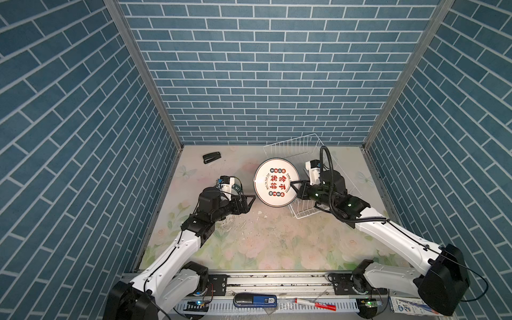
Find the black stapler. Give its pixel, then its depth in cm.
(213, 156), 114.7 cm
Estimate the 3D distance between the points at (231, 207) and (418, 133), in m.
0.851
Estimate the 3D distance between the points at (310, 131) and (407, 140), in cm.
48.9
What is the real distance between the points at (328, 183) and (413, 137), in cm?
58.3
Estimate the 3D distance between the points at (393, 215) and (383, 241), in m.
0.582
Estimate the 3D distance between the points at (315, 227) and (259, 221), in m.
0.259
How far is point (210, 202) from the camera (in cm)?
60.6
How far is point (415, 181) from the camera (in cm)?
87.3
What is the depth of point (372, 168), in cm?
119.2
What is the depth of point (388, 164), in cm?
106.1
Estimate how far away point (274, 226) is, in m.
0.907
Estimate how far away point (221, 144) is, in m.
1.270
